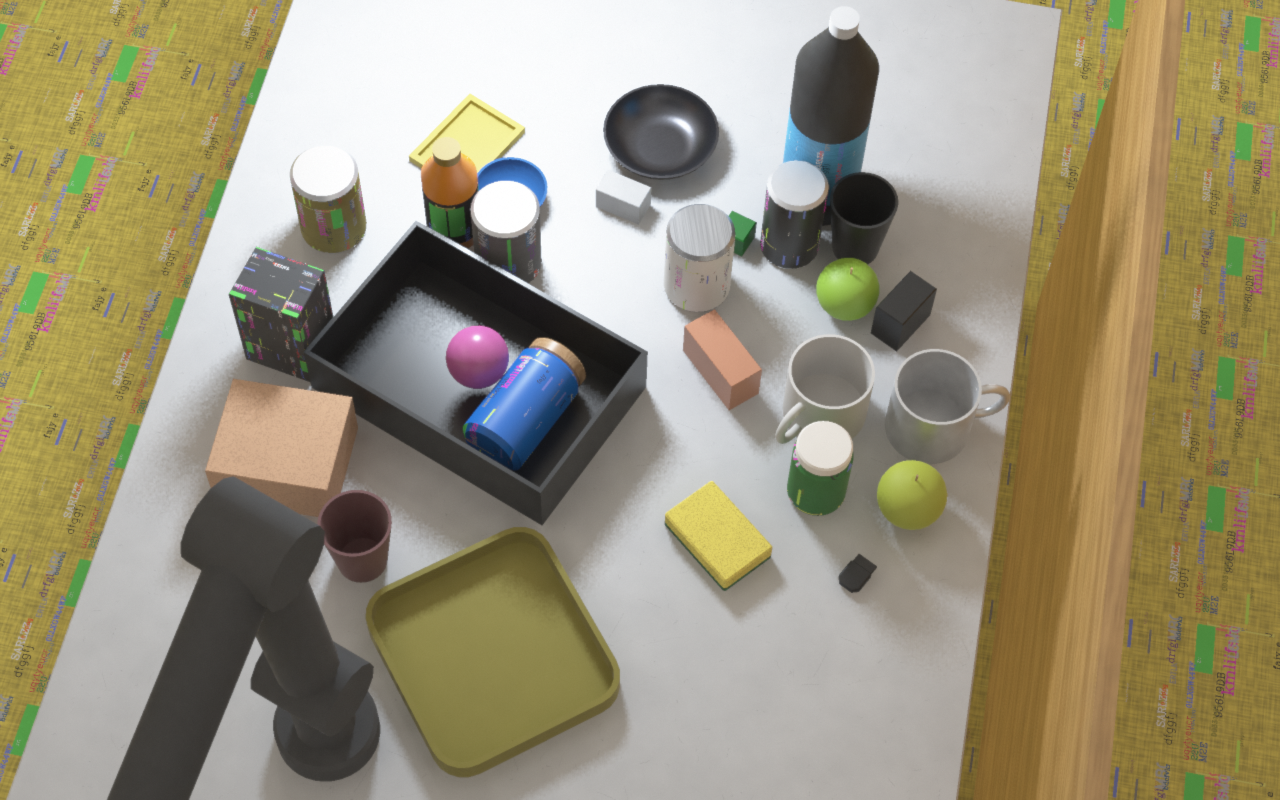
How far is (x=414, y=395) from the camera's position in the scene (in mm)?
2341

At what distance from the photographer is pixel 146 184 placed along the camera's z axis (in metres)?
3.272

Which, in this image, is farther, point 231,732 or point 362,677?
point 231,732

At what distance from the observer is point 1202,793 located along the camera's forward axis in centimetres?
283.0

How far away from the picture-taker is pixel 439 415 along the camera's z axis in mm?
2329

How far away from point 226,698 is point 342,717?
1.042 ft

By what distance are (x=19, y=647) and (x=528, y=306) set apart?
0.988 metres

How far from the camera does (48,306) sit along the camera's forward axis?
10.378 feet

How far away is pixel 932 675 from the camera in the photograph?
2196 mm

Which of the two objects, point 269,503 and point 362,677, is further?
point 362,677

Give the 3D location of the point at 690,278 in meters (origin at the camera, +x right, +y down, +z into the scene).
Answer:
(0.054, -0.130, 2.341)

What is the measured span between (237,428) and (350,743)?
1.171 ft

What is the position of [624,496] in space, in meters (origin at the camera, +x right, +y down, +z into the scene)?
(-0.016, 0.101, 2.289)

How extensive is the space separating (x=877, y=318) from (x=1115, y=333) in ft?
0.847

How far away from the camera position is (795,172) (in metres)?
2.349

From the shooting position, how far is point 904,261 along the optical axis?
8.007ft

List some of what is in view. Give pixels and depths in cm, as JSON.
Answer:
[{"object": "bowl", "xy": [661, 131], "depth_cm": 251.8}, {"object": "can", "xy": [508, 228], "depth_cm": 232.1}]

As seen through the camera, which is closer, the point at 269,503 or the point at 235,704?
the point at 269,503
